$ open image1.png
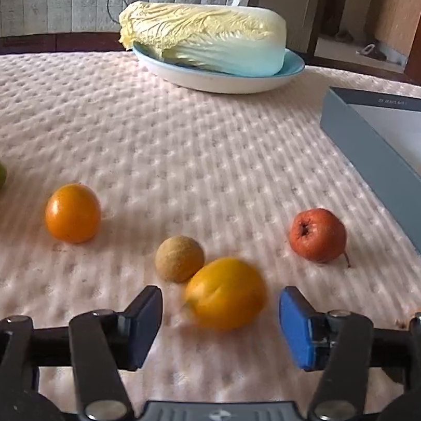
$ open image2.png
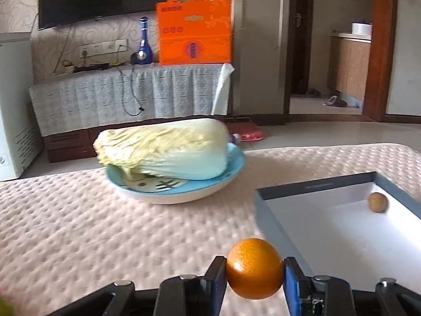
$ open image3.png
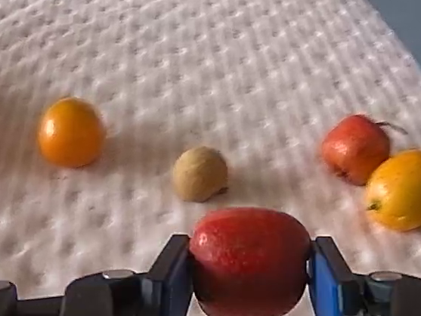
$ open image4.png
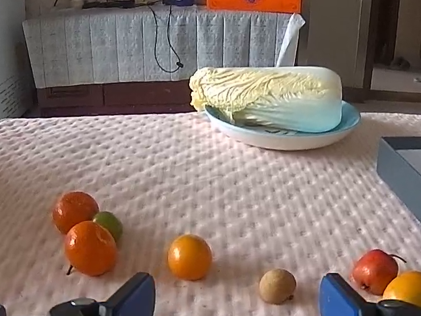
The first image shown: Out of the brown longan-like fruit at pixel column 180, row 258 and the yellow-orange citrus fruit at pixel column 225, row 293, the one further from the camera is the brown longan-like fruit.
